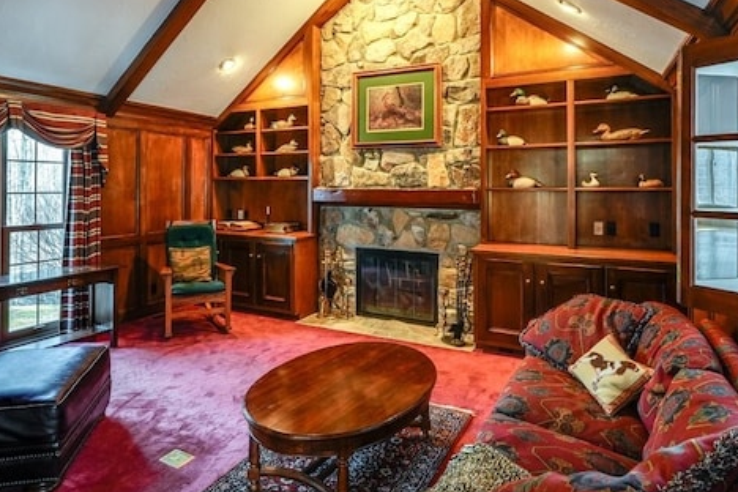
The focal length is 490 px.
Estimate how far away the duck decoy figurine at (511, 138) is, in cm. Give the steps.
Opposite edges: (496, 133), (524, 145)
Physical size ≈ 27.7 cm
Size in pixels = √((524 - 496)² + (145 - 133)²) = 30 px
Distance from the camera = focal length · physical size / size in pixels = 490 · 27.7 / 30 = 452.4 cm
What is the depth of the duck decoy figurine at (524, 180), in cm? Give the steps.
Opposite edges: (505, 174), (539, 187)
Physical size ≈ 33.0 cm
Size in pixels = √((539 - 505)² + (187 - 174)²) = 36 px
Distance from the camera = focal length · physical size / size in pixels = 490 · 33.0 / 36 = 449.2 cm
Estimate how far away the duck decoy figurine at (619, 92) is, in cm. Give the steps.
Opposite edges: (605, 96), (638, 95)
Physical size ≈ 27.7 cm
Size in pixels = √((638 - 605)² + (96 - 95)²) = 33 px
Distance from the camera = focal length · physical size / size in pixels = 490 · 27.7 / 33 = 411.3 cm
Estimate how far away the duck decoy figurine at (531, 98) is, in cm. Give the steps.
Opposite edges: (509, 97), (548, 100)
Physical size ≈ 34.7 cm
Size in pixels = √((548 - 509)² + (100 - 97)²) = 39 px
Distance from the camera = focal length · physical size / size in pixels = 490 · 34.7 / 39 = 436.0 cm
